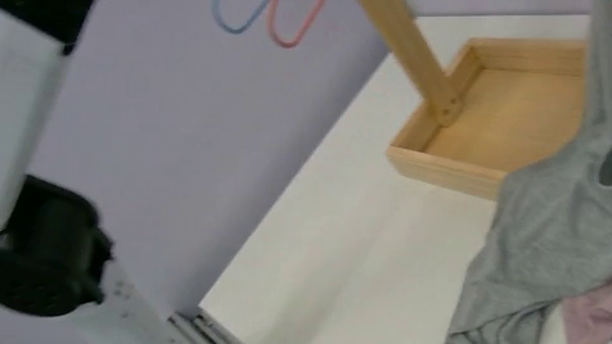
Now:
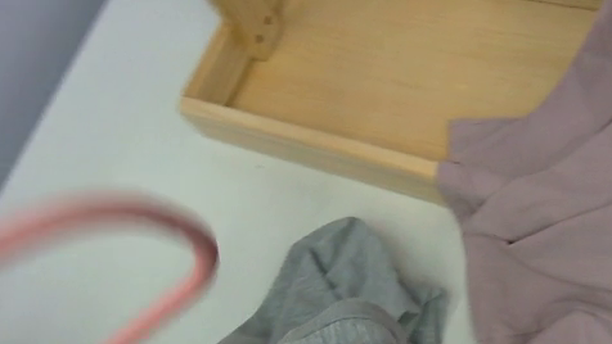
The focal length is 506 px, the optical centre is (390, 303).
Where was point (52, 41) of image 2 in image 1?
[319, 120]
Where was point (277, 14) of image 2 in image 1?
[460, 98]
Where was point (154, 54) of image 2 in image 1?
[378, 125]
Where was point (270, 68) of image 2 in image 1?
[451, 131]
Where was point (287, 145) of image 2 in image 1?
[451, 175]
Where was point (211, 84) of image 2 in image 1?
[410, 139]
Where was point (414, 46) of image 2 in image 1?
[552, 114]
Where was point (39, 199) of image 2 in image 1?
[292, 212]
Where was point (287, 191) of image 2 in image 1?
[448, 208]
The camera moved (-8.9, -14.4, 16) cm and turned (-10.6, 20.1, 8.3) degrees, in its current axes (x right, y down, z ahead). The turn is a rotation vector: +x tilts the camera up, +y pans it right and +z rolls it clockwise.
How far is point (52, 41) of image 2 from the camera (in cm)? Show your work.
Match in image 1: (319, 120)
Lens distortion: too large to triangulate
Depth: about 61.8 cm
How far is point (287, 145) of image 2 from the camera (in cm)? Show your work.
Match in image 1: (451, 175)
Lens distortion: small
Without the rotation = (451, 175) rotated by (10.6, -20.1, -8.3) degrees = (240, 69)
Shift in y = 69 - 145 = -76 px
Pixels from centre = 69 - 303 = -234 px
Depth = (focal length * move down - pixels from centre * move ahead) / shift = (506 * (-14.4) - (-234) * 16) / (-76) = (-7286.4 - (-3744)) / (-76) = -3542.4 / (-76) = 46.6 cm
